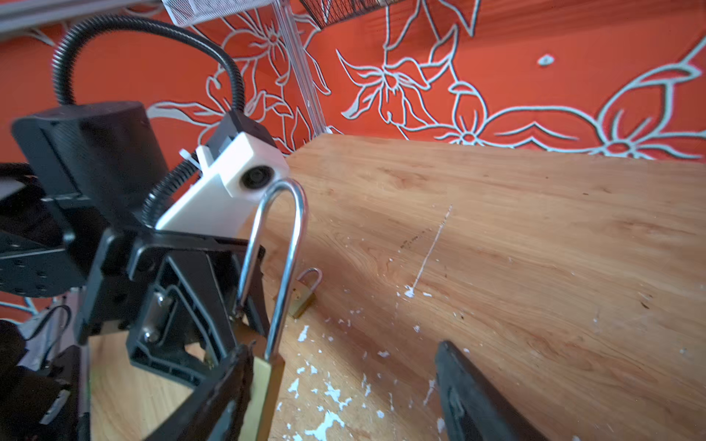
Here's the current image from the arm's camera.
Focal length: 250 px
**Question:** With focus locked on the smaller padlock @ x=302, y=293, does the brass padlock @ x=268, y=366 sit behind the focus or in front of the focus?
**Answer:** In front of the focus.

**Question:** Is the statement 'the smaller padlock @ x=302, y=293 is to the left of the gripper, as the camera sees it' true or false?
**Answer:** True.

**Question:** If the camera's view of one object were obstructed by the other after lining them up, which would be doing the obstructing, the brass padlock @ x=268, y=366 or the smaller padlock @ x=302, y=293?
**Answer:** The brass padlock.

